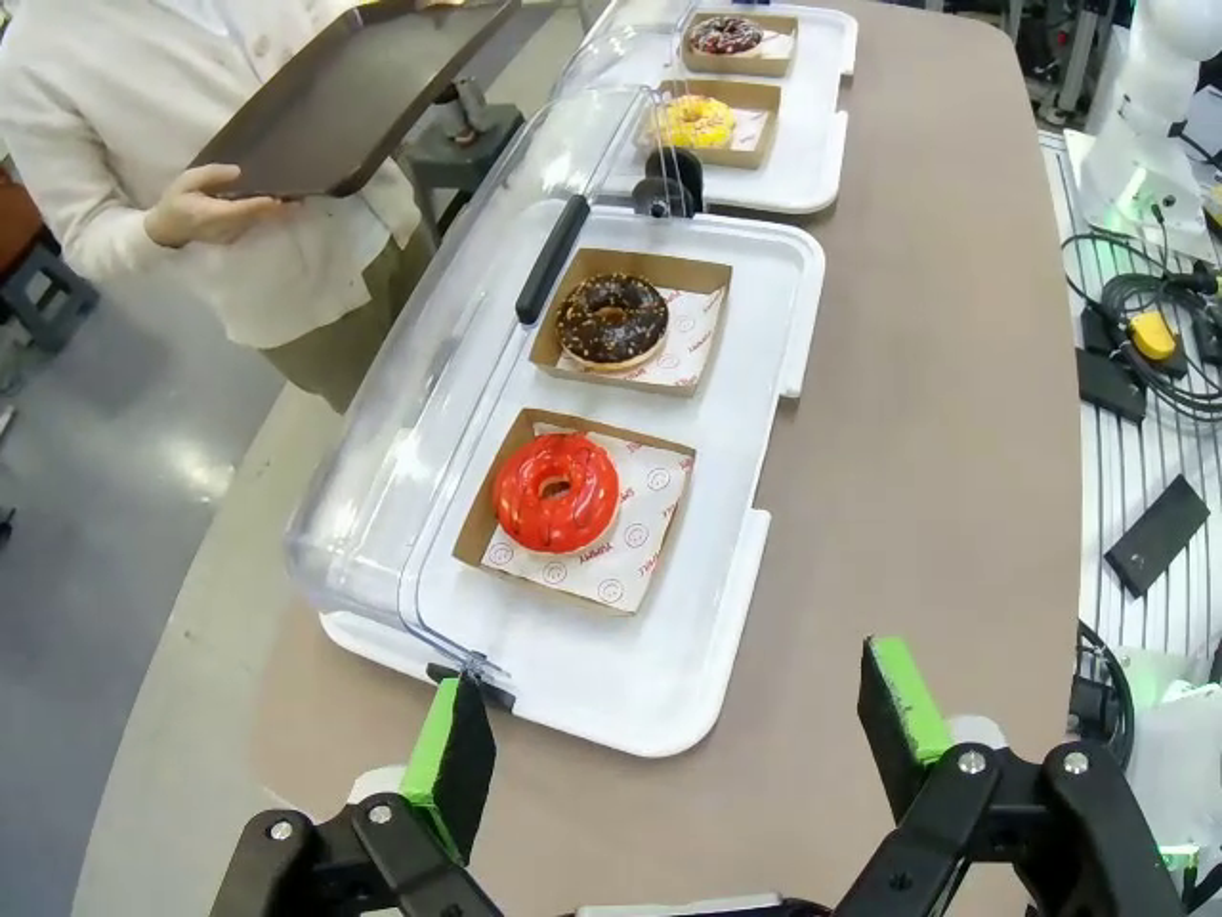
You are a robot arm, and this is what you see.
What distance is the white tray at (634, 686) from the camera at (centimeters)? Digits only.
44.3
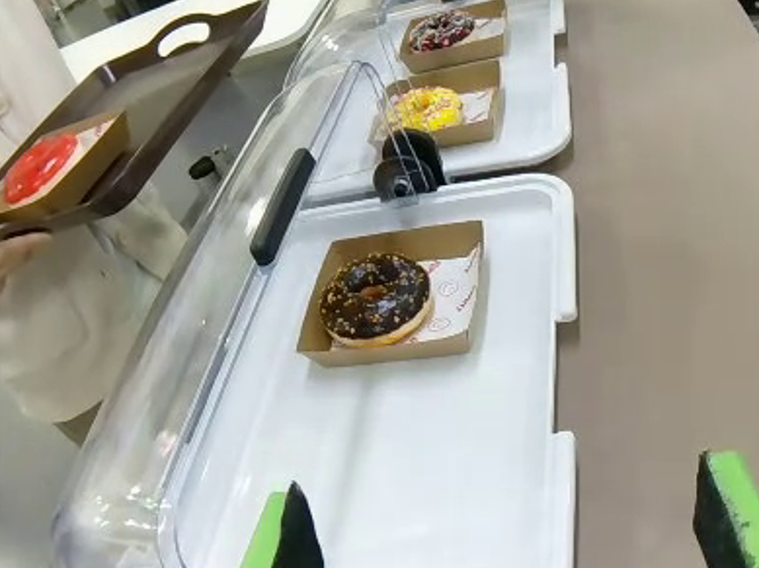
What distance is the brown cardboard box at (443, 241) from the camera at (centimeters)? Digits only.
60.6
